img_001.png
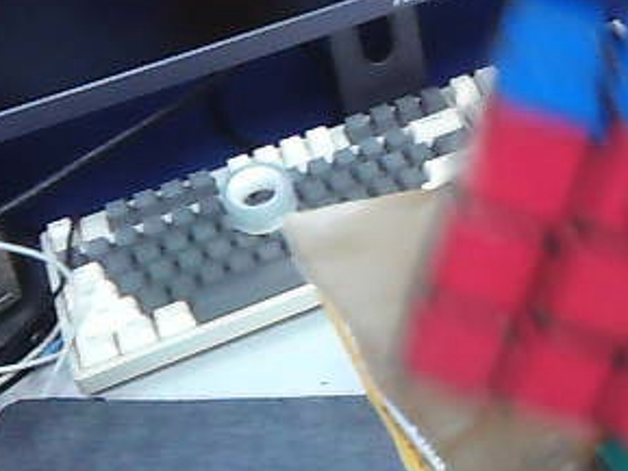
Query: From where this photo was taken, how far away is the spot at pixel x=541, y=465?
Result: Its depth is about 34.5 centimetres.
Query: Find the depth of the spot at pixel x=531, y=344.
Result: It's roughly 15.5 centimetres from the lens.
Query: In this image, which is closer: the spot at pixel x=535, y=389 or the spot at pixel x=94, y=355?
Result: The closer one is the spot at pixel x=535, y=389.
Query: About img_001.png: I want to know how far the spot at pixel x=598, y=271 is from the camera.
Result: Approximately 14.6 centimetres.
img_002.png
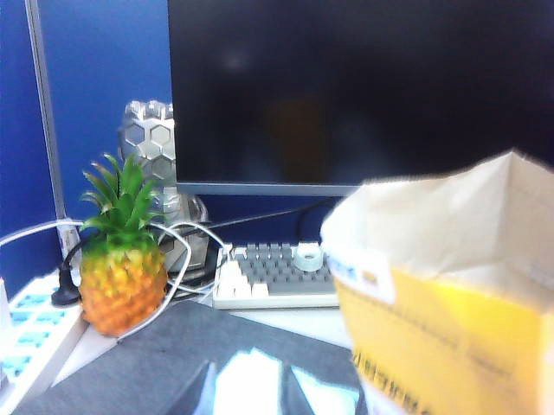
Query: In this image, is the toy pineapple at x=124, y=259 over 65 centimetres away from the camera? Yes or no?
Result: no
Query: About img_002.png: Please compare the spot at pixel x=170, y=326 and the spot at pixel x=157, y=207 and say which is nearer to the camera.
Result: The nearer one is the spot at pixel x=170, y=326.
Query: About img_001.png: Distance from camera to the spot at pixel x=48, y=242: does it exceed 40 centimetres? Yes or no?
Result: yes
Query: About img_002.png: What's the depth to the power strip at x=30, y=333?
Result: 44.7 centimetres, roughly.
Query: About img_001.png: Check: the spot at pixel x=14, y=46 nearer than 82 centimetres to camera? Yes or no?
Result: yes
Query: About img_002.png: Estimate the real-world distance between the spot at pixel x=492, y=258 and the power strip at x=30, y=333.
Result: They're about 47.7 centimetres apart.
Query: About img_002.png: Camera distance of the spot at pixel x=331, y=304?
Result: That's 55.8 centimetres.
